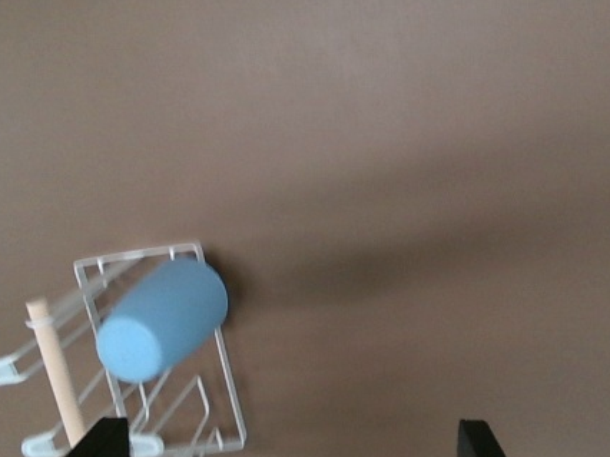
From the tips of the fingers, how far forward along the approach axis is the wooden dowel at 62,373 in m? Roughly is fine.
0.24 m.
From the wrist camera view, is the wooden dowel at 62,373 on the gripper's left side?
Yes.
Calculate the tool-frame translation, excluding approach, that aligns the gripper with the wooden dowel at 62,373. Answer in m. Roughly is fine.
Left by 0.19 m; down by 0.07 m.
